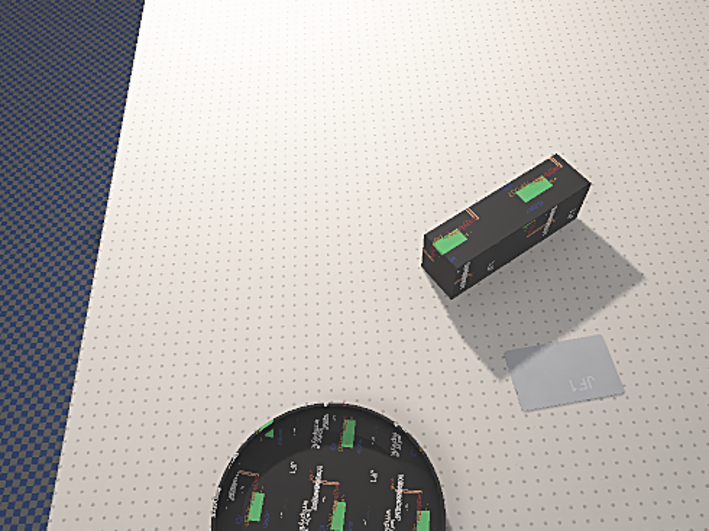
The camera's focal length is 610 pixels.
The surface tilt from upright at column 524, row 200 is 90°.
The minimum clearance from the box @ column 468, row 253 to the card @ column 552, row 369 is 6.5 cm.
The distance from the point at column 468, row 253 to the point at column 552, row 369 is 11.9 cm.
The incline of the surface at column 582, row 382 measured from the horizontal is 0°.
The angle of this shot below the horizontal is 57°.
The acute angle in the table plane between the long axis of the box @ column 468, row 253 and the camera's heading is 60°.
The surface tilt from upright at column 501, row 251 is 1°.
